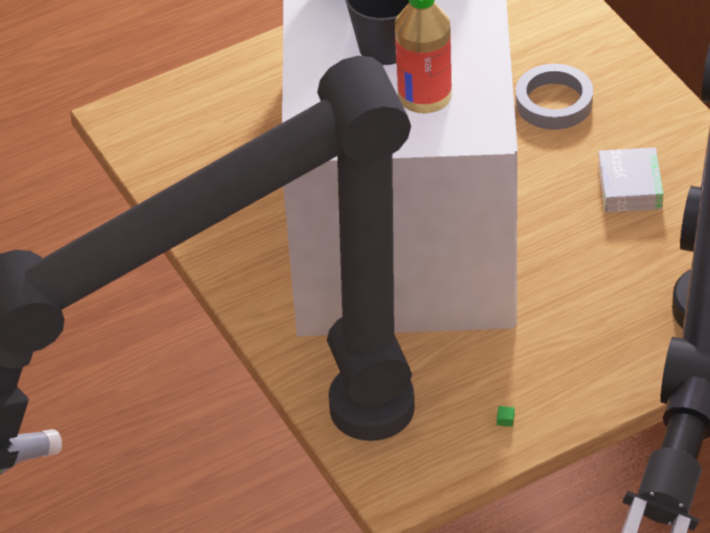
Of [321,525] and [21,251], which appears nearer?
[21,251]

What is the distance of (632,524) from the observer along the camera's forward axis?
2888mm

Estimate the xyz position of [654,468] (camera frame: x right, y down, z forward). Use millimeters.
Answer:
(334, 225, 2927)

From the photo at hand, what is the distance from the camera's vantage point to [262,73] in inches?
142.11

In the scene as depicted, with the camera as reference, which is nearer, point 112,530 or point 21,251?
point 21,251

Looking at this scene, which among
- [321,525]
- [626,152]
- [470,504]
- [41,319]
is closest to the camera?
[41,319]

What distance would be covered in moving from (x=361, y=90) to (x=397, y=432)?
1.747ft

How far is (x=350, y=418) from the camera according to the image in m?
3.137

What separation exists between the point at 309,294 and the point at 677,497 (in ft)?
1.860

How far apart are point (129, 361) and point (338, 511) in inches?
17.68

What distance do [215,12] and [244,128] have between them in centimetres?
115.9

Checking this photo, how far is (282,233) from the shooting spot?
11.153 feet

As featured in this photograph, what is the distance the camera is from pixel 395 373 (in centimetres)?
308.7

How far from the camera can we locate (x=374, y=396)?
3.105 metres

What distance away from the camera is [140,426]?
4015mm

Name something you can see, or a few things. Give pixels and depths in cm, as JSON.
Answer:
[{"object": "box", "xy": [630, 179], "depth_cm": 339.7}]

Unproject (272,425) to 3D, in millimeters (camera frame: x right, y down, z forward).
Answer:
(-127, 242, 4006)

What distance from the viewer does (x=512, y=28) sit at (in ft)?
11.974
